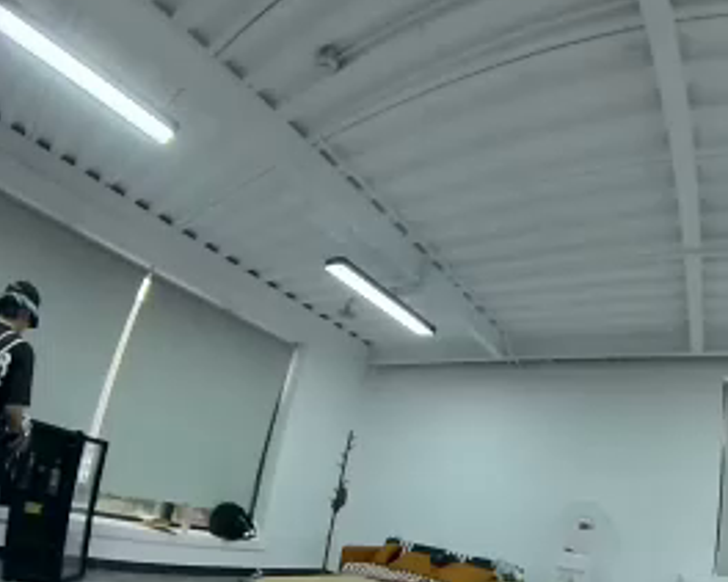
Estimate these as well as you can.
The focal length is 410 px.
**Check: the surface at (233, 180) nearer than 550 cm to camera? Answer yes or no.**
Yes

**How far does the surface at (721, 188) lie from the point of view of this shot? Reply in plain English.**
Relative to the camera, the surface at (721, 188) sits at a depth of 178 cm.

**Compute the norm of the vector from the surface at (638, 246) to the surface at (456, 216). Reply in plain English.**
The direct distance between the surface at (638, 246) and the surface at (456, 216) works out to 122 cm.

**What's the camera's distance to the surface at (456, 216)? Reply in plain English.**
In this image, the depth of the surface at (456, 216) is roughly 283 cm.

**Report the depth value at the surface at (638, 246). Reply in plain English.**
The surface at (638, 246) is at a depth of 240 cm.

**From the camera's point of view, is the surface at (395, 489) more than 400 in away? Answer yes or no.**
No

